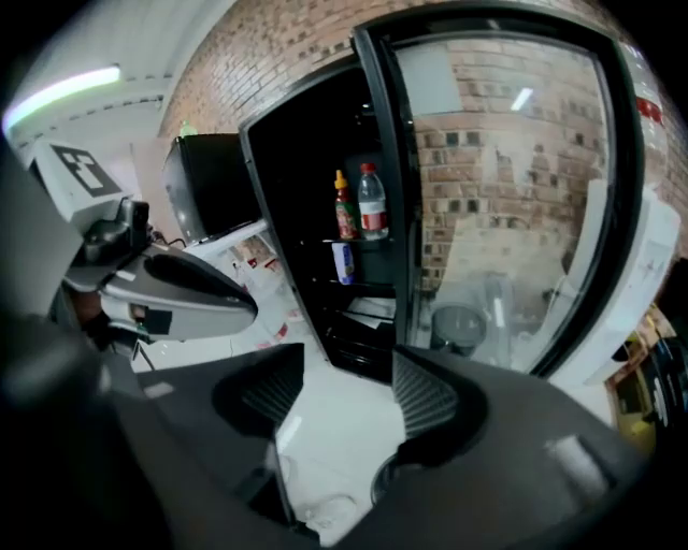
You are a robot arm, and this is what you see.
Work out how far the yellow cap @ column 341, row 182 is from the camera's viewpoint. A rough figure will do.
15 in
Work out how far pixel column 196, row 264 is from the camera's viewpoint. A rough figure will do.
4 in
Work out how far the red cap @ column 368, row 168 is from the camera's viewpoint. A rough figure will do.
13 in
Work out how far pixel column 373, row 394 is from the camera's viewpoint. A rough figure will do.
25 in
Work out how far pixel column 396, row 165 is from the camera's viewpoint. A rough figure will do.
7 in
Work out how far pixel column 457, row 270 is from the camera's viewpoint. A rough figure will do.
25 in
